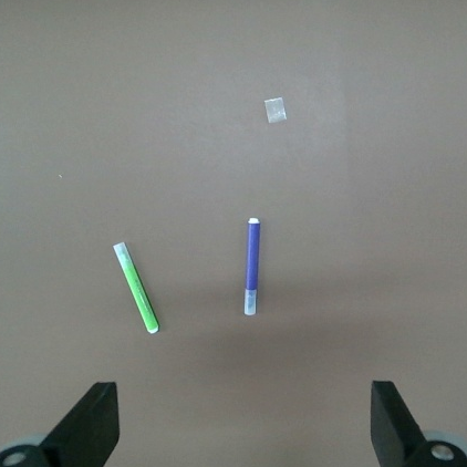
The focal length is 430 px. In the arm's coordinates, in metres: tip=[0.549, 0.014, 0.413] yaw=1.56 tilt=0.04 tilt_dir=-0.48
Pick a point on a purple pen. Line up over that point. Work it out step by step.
Purple pen: at (252, 267)
Where the gripper would land: (271, 236)
Error right in the image ~ -0.026 m
Error up in the image ~ -0.041 m
Image right, in the arm's axes = (cos(yaw), sin(yaw)) = (cos(1.56), sin(1.56)) = (0.011, 1.000)
Image up, in the arm's axes = (-sin(yaw), cos(yaw)) = (-1.000, 0.011)
Move = error right * image right + error up * image up = -0.026 * (0.011, 1.000) + (-0.041) * (-1.000, 0.011) = (0.041, -0.026) m
New position = tip + move = (0.549, 0.014) + (0.041, -0.026) = (0.590, -0.012) m
Length of the move = sqrt(0.041**2 + (-0.026)**2) = 0.049 m
Already lined up (within 0.02 m)? 0.049 >= 0.02, so no
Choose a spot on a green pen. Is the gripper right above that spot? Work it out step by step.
Green pen: at (136, 288)
Where the gripper would land: (271, 236)
Error right in the image ~ -0.181 m
Error up in the image ~ -0.064 m
Image right, in the arm's axes = (cos(yaw), sin(yaw)) = (cos(1.56), sin(1.56)) = (0.011, 1.000)
Image up, in the arm's axes = (-sin(yaw), cos(yaw)) = (-1.000, 0.011)
Move = error right * image right + error up * image up = -0.181 * (0.011, 1.000) + (-0.064) * (-1.000, 0.011) = (0.062, -0.182) m
New position = tip + move = (0.549, 0.014) + (0.062, -0.182) = (0.611, -0.168) m
Length of the move = sqrt(0.062**2 + (-0.182)**2) = 0.192 m
Lined up (within 0.02 m)? 0.192 >= 0.02, so no
